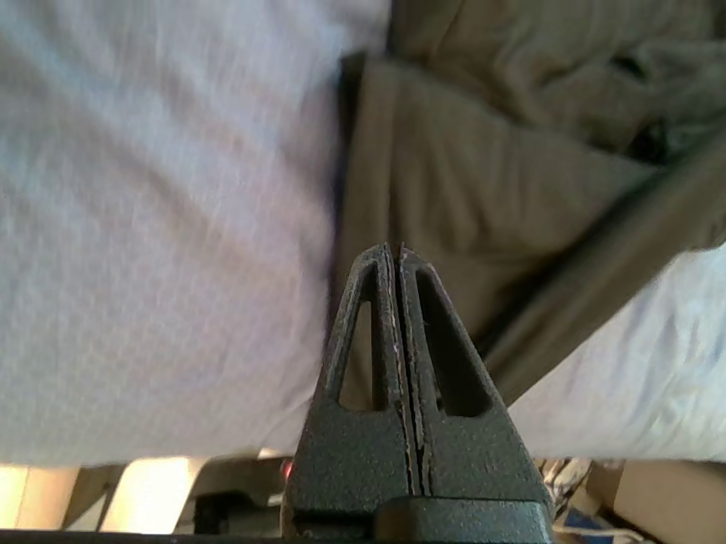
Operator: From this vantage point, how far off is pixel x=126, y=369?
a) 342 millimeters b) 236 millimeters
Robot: b
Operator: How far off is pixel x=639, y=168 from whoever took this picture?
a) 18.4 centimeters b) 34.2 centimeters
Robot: b
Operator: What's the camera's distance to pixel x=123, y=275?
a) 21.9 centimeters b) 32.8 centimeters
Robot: a
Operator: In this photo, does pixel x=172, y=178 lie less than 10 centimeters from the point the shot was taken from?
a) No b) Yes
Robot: a
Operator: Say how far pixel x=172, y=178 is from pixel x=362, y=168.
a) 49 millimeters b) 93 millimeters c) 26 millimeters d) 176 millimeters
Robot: b
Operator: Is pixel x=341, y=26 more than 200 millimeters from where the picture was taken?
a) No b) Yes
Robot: b
